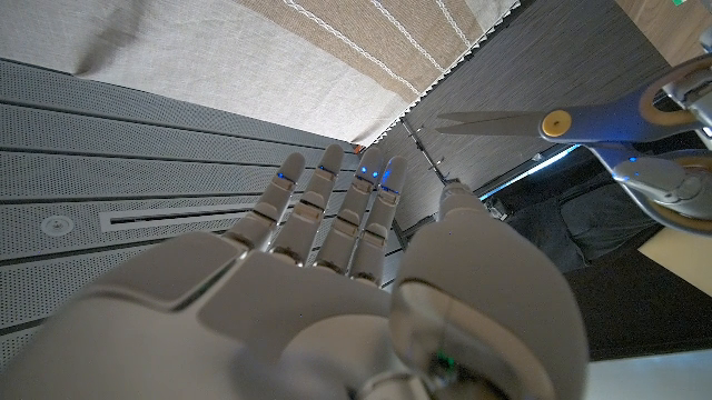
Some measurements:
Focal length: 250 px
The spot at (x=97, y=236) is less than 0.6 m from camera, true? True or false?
False.
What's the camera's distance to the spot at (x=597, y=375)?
1.49 m.
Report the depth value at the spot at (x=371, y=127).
1.09 m.
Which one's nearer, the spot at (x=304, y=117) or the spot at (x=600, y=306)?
The spot at (x=304, y=117).
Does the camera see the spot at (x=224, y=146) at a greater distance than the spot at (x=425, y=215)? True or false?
False.
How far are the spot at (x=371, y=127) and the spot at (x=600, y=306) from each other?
1.70 m.
